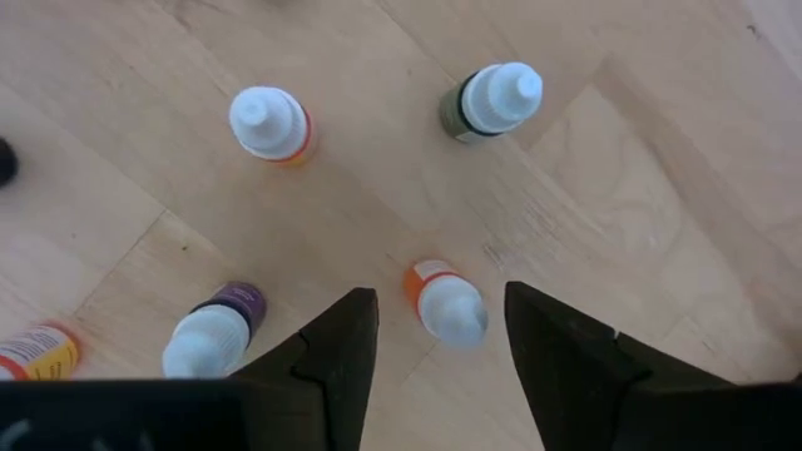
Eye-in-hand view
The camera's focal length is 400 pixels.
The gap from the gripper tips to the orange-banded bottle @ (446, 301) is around 6 mm.
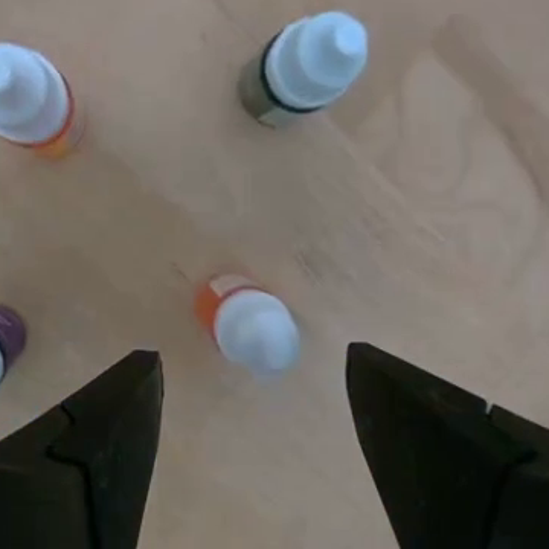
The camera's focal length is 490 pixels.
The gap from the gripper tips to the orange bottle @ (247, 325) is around 13 mm.
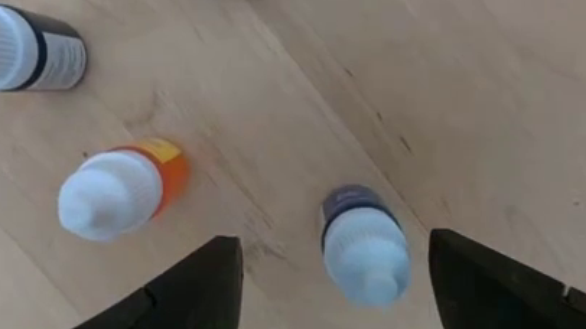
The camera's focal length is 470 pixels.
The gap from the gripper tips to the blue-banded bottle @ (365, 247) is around 22 mm.
